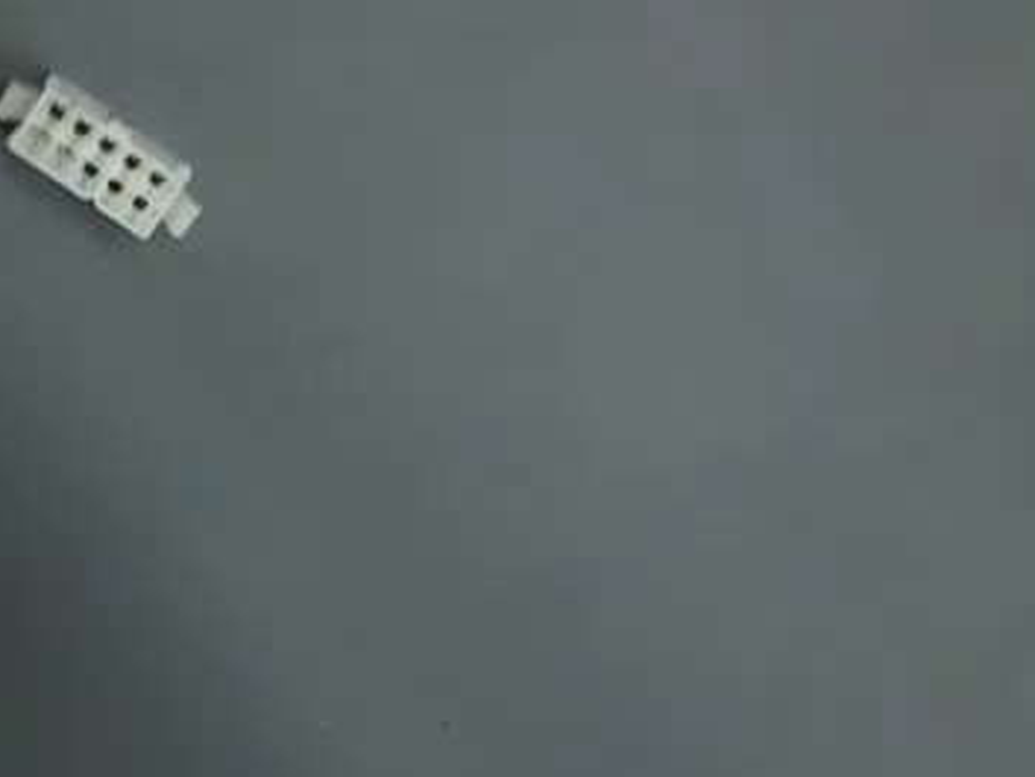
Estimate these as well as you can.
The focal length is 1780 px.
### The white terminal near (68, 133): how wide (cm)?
1.3 cm, roughly.

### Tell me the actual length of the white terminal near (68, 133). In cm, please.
I'd guess 3.3 cm.

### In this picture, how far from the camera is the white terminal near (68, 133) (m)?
I'd say 0.252 m.

